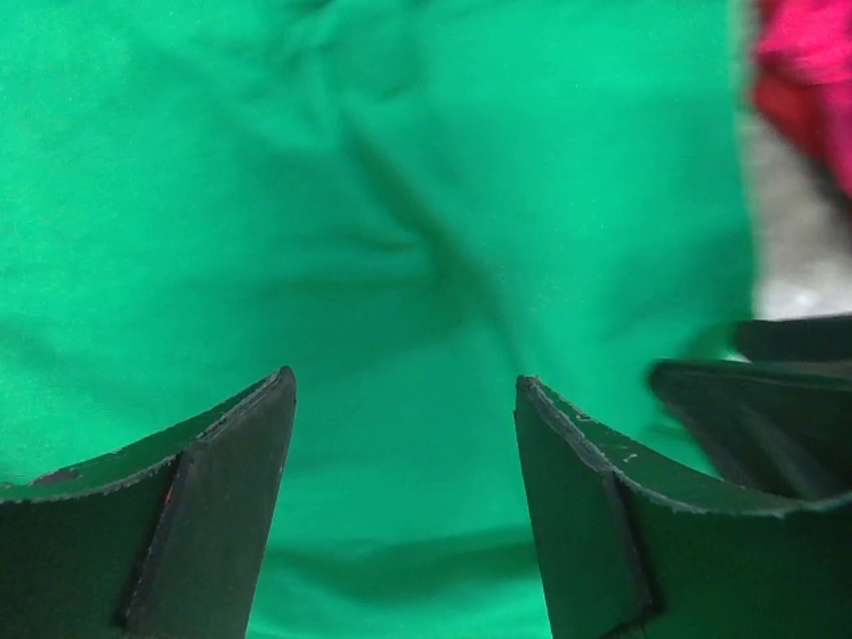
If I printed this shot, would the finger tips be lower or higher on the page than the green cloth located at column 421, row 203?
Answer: Lower.
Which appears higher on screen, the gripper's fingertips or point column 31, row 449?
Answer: The gripper's fingertips.
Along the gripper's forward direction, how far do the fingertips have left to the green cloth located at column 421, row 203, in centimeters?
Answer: 8.7 cm.
